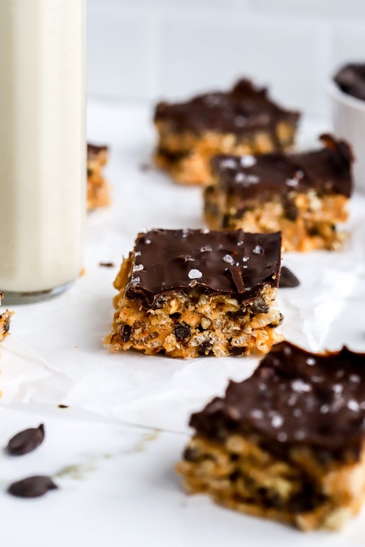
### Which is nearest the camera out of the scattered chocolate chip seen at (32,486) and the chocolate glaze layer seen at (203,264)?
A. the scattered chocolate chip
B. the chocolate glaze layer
A. the scattered chocolate chip

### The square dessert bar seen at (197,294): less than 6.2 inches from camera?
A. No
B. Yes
A. No

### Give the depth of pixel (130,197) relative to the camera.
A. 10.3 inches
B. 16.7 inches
B. 16.7 inches

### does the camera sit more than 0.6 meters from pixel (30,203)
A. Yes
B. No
B. No

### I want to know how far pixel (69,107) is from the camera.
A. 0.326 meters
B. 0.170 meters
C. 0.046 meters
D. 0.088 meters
A. 0.326 meters

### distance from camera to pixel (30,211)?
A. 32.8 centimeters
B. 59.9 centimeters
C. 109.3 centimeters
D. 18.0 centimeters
A. 32.8 centimeters

